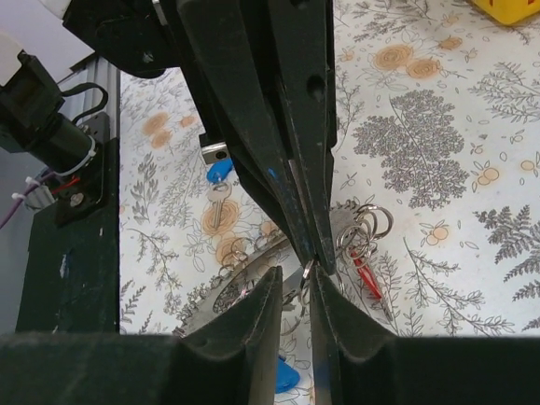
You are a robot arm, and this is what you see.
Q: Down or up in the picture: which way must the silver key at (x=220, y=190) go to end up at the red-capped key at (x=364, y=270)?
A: down
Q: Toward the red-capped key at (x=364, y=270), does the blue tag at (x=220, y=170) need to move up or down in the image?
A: down
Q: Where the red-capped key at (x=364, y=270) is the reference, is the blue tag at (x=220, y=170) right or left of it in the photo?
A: left
